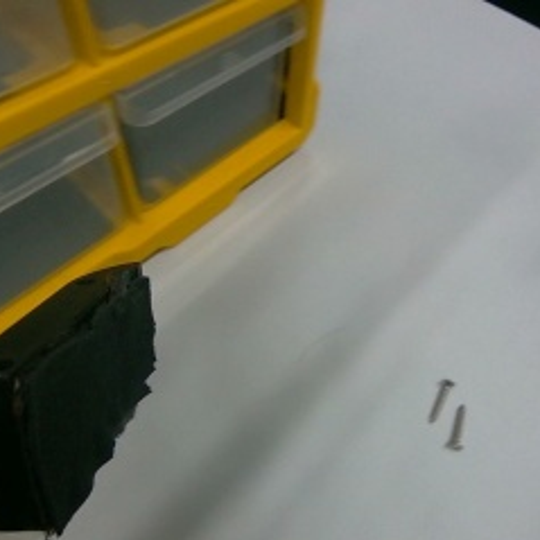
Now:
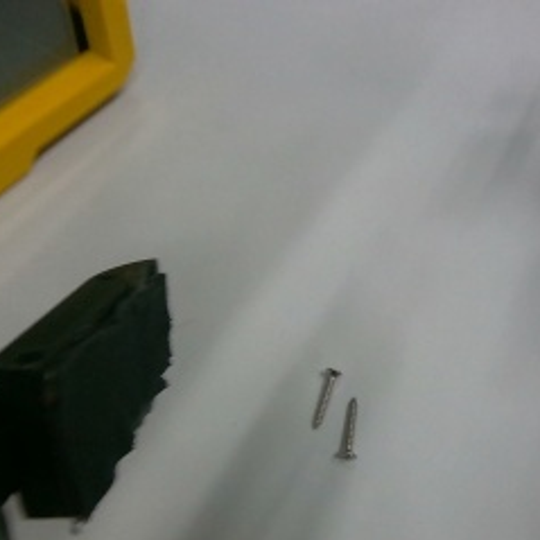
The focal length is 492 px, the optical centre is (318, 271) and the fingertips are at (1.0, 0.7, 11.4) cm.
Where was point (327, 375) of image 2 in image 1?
[443, 385]
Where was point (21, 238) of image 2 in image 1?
[226, 251]
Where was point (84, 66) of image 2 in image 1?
[279, 130]
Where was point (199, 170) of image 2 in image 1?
[353, 215]
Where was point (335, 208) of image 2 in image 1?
[454, 257]
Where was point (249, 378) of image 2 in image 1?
[383, 378]
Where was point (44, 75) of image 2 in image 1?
[252, 135]
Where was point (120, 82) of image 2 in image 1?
[301, 143]
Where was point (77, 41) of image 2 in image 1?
[279, 113]
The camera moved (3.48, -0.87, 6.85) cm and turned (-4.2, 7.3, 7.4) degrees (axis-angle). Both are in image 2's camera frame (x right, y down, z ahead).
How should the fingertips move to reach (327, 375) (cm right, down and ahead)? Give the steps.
Match in image 1: (443, 385)
Lens distortion: small
Corrected for the turn = (443, 385) rotated by (4.2, -7.3, -7.4) degrees = (388, 333)
Shift in x = 388 − 327 = 61 px
Pixels from centre = 388 − 318 = 70 px
Depth = (focal length × move right − pixels from centre × move ahead) ÷ shift = (492 × 3.48 − 70 × 6.85) ÷ 61 = (1712.16 − 479.5) ÷ 61 = 1232.66 ÷ 61 = 20.2 cm
Right of the camera = (x − centre x) × depth ÷ focal length = (327 − 318) × 20.2 ÷ 492 = 0.4 cm
Down from the camera = (y − centre y) × depth ÷ focal length = (375 − 271) × 20.2 ÷ 492 = 4.3 cm
Offset = (right, down, depth) − fingertips = (0.4, 4.3, 20.2) − (1.0, 0.7, 11.4) = (-0.6, 3.6, 8.8) cm
Between the fingers? no
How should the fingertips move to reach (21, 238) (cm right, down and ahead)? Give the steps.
Match in image 1: (226, 251)
Lens distortion: small
Corrected for the turn = (226, 251) rotated by (4.2, -7.3, -7.4) degrees = (154, 230)
Shift in x = 154 − 21 = 133 px
Pixels from centre = 154 − 318 = -164 px
Depth = (focal length × move right − pixels from centre × move ahead) ÷ shift = (492 × 3.48 − (-164) × 6.85) ÷ 133 = (1712.16 − (-1123.4)) ÷ 133 = 2835.56 ÷ 133 = 21.3 cm
Right of the camera ≈ -13.0 cm
Down from the camera ≈ -1.5 cm
Offset = (right, down, depth) − fingertips = (-13.0, -1.5, 21.3) − (1.0, 0.7, 11.4) = (-14.0, -2.2, 9.9) cm
Between the fingers? no
